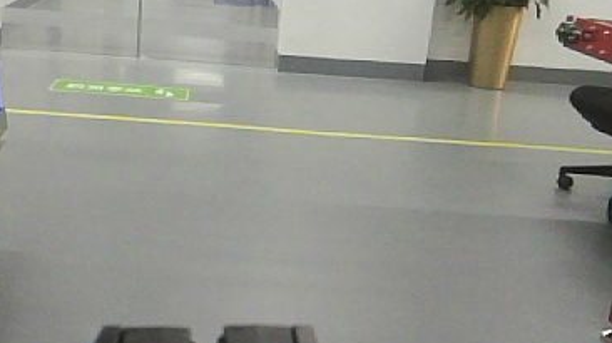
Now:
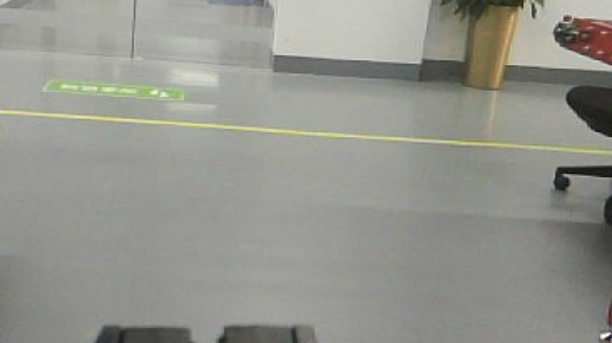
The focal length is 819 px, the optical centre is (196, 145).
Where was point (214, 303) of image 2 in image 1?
[217, 301]
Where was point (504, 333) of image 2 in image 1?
[506, 330]
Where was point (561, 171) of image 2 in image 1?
[564, 170]
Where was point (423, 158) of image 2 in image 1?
[427, 157]
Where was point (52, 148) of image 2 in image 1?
[58, 146]
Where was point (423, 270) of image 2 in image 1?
[427, 268]
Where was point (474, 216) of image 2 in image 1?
[477, 215]
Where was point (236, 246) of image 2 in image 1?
[241, 244]
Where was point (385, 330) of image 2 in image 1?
[388, 326]
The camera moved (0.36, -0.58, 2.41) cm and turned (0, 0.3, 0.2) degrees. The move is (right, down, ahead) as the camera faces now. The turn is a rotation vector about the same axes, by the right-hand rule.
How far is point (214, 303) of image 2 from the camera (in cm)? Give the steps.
Same point in image 1: (217, 301)
Lens distortion: small
Corrected for the turn = (217, 301) rotated by (0, -0.3, -0.2) degrees = (213, 301)
Shift in y = 301 - 303 = -2 px, too small to triangulate
Estimated depth ~ 217.8 cm
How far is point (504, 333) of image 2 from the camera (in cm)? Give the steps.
Same point in image 1: (506, 330)
Lens distortion: small
Corrected for the turn = (506, 330) rotated by (0, -0.3, -0.2) degrees = (502, 329)
Shift in y = 329 - 333 = -4 px, too small to triangulate
Estimated depth ~ 215.1 cm
